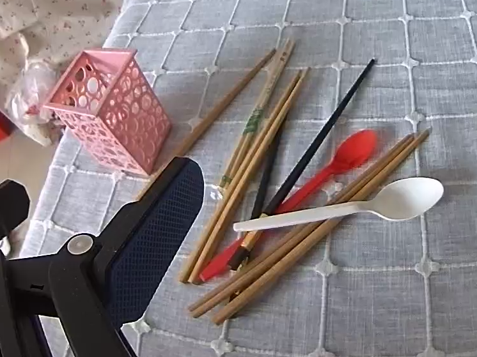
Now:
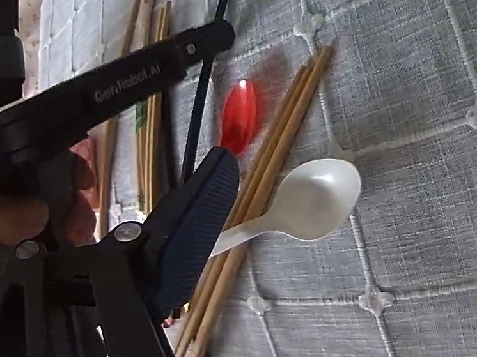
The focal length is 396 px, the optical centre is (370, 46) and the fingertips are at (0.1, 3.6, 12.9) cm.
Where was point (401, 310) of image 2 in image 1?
[443, 275]
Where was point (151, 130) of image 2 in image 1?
[264, 139]
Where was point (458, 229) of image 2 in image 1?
out of view
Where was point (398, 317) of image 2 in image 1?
[439, 280]
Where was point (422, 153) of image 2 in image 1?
[471, 190]
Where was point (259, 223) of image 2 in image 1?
[363, 204]
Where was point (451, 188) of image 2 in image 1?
out of view
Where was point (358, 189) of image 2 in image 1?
[439, 196]
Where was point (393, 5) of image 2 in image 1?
[466, 122]
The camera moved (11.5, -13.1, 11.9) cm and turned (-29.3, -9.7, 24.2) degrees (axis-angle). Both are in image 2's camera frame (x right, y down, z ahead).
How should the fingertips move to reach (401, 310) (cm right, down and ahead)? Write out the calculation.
Same point in image 1: (443, 275)
Lens distortion: large, but it mostly cancels out here
With the camera's turn undone = (443, 275) rotated by (29.3, 9.7, -24.2) degrees = (544, 3)
Shift in y = 3 - 310 = -307 px
Pixels from centre = 3 - 46 = -43 px
Depth = (focal length * move down - pixels from centre * move ahead) / shift = (396 * (-13.1) - (-43) * 11.9) / (-307) = (-5187.6 - (-511.7)) / (-307) = -4675.9 / (-307) = 15.2 cm
Right of the camera ≈ 1.5 cm
Down from the camera ≈ 12.1 cm
From the fingertips = (right, down, depth) - fingertips = (1.5, 12.1, 15.2) - (0.1, 3.6, 12.9) = (1.4, 8.5, 2.3) cm
Is that point where the fingertips would close? no
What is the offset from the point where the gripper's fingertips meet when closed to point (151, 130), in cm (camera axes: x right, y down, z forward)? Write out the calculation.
Same point in image 1: (264, 139)
Lens distortion: too large to triangulate
Depth by eye ≈ 23.0 cm
Right of the camera ≈ -14.5 cm
Down from the camera ≈ 5.6 cm
From the fingertips = (right, down, depth) - fingertips = (-14.5, 5.6, 23.0) - (0.1, 3.6, 12.9) = (-14.6, 2.0, 10.1) cm
Is that point where the fingertips would close? no
